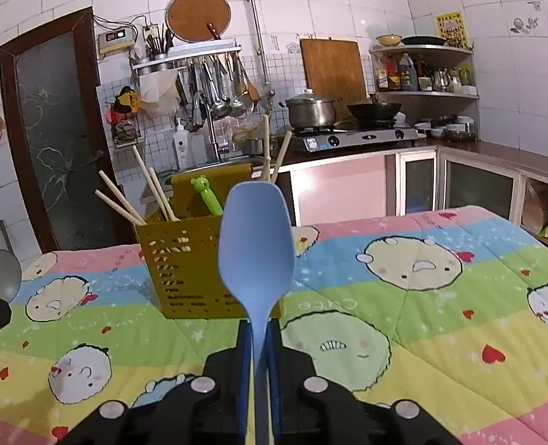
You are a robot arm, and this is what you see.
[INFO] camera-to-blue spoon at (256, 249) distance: 12cm
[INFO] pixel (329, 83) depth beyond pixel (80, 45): 54cm
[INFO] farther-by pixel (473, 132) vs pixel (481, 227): 118cm
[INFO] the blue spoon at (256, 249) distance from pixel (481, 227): 48cm
